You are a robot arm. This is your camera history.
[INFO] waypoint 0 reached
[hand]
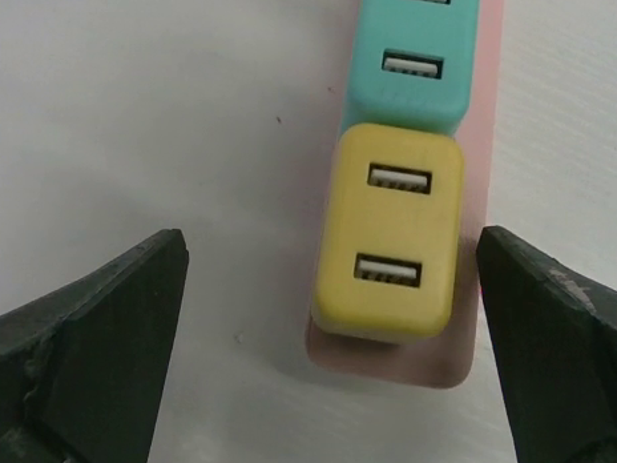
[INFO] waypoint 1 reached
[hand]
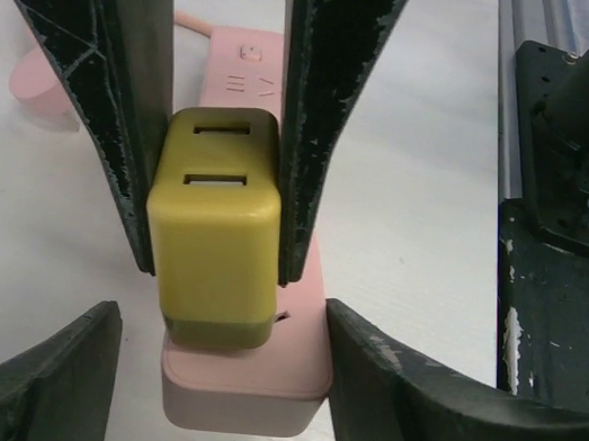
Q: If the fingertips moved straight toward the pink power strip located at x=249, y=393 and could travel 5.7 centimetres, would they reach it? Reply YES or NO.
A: YES
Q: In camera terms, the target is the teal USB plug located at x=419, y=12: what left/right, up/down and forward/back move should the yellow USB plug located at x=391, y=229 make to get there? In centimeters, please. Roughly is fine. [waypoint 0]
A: right: 1 / up: 4 / forward: 1
